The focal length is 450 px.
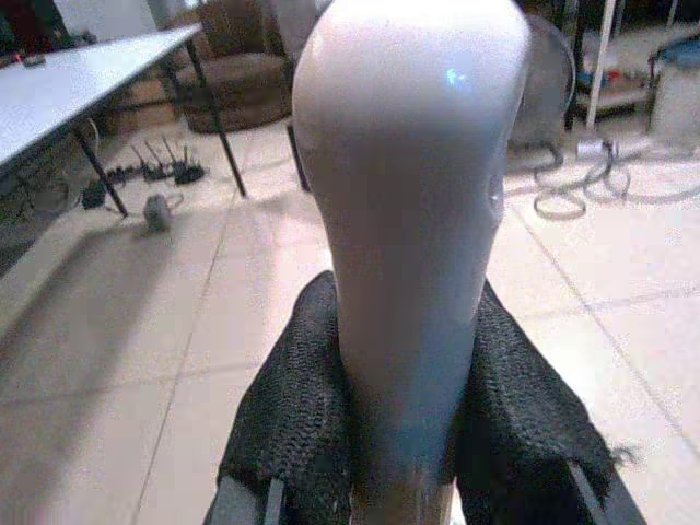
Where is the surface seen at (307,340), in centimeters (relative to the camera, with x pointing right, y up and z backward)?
(-0.7, -1.1, -6.7)

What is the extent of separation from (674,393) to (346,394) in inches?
40.80

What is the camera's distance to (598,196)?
4.577ft

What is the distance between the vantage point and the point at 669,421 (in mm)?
823

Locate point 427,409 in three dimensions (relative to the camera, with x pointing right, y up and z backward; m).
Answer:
(0.010, -0.020, -0.061)

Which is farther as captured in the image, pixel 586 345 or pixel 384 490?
pixel 586 345

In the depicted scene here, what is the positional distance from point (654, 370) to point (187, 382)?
1029 millimetres

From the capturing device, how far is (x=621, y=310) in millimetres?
1030

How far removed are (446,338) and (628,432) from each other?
0.957 metres

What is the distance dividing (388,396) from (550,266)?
123.3 cm

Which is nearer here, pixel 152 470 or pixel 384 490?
pixel 384 490

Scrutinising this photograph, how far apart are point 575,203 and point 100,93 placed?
1302 millimetres

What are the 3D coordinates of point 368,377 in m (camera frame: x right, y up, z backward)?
(0.002, -0.016, -0.061)

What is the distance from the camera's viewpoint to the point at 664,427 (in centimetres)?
81.8

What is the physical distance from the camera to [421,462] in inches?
2.60

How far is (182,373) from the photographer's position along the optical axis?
110.0cm

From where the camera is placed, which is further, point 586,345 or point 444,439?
point 586,345

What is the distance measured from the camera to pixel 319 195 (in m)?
0.063

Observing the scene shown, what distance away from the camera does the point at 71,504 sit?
87.3cm

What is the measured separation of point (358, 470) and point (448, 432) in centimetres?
1.5

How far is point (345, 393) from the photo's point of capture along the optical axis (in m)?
0.064
